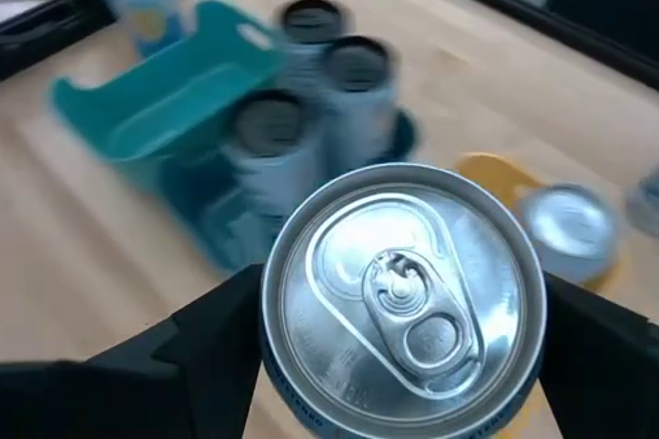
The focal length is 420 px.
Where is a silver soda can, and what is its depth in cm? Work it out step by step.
Position in the image: (402, 294)
Edges: (262, 300), (545, 300)
Size in pixels = 545 - 262 = 283 px
Actual size ≈ 5.6 cm
Depth = focal length × actual size / size in pixels = 420 × 5.6 / 283 = 8.3 cm
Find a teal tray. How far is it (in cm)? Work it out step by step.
Position in the image: (145, 118)
Edges: (91, 146), (257, 21)
Size in pixels = √((257 - 91)² + (146 - 21)²) = 208 px
Actual size ≈ 21.5 cm
Depth = focal length × actual size / size in pixels = 420 × 21.5 / 208 = 43.4 cm
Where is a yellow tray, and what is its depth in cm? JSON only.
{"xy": [487, 168], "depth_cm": 35.3}
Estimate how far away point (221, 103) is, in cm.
48.2
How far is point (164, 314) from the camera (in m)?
0.36
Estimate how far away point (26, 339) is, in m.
0.34
